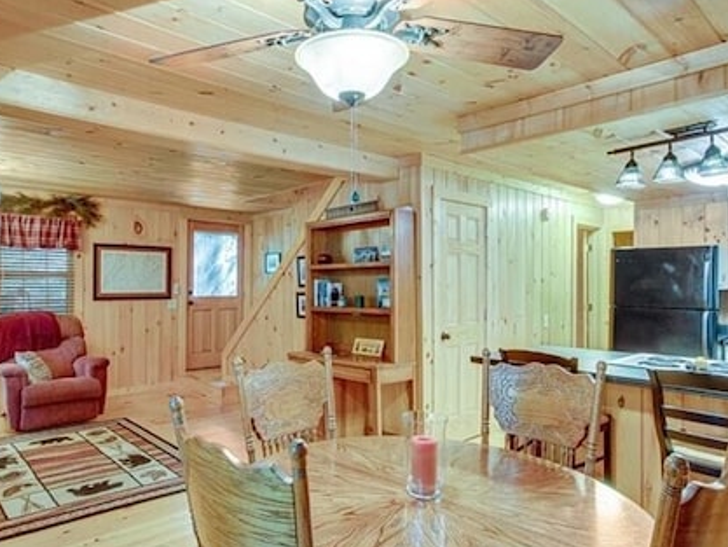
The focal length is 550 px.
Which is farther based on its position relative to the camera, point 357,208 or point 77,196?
point 77,196

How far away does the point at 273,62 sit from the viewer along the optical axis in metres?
2.40

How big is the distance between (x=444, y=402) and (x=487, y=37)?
324cm

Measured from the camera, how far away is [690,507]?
0.86 meters

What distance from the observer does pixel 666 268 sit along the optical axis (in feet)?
16.2

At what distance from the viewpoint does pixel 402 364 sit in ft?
13.2

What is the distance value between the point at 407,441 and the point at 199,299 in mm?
5885

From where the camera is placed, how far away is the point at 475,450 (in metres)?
1.99

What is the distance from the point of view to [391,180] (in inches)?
172

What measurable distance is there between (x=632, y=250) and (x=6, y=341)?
5971mm

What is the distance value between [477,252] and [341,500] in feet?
11.4

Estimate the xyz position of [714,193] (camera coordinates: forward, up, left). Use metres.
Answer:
(5.28, 0.75, -3.26)

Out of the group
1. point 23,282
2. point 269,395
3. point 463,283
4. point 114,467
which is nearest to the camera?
point 269,395

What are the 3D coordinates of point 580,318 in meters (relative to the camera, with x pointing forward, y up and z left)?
(6.29, -0.51, -2.42)

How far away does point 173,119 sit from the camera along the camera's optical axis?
2.95 metres

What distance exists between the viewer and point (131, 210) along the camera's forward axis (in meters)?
6.39

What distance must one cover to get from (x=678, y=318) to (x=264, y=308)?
368 cm

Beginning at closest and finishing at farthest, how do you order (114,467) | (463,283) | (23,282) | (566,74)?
1. (566,74)
2. (114,467)
3. (463,283)
4. (23,282)

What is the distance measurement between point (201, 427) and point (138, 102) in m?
3.12

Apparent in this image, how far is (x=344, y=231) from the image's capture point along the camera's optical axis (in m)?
4.60

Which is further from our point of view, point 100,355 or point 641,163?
point 100,355

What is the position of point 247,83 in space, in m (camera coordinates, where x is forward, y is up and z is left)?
(2.65, 0.93, 0.58)

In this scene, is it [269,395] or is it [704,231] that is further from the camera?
[704,231]
